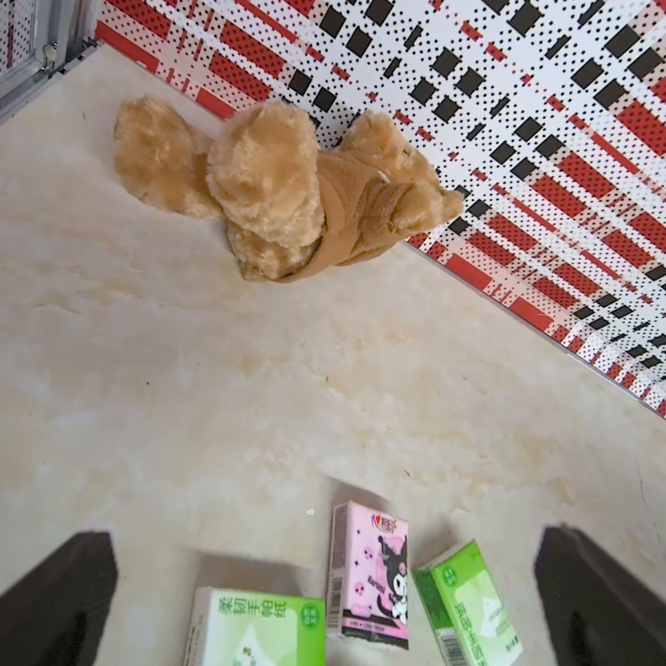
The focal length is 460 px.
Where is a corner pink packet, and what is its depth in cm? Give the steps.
Pixel: (369, 535)
Edges: (329, 574), (408, 576)
Span in the image = √((408 - 329)² + (576 - 574)²) = 79 px
Actual span ≈ 5.5 cm
Distance from the camera = focal length · actual span / span in the image = 460 · 5.5 / 79 = 32.0 cm
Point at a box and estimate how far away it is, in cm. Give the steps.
Pixel: (255, 650)
Edges: (186, 648), (325, 648)
Span in the image = 325 - 186 = 139 px
Actual span ≈ 7.8 cm
Distance from the camera = focal length · actual span / span in the image = 460 · 7.8 / 139 = 25.8 cm
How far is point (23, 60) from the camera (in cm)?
45.8
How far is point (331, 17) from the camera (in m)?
0.443
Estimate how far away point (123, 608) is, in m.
0.250
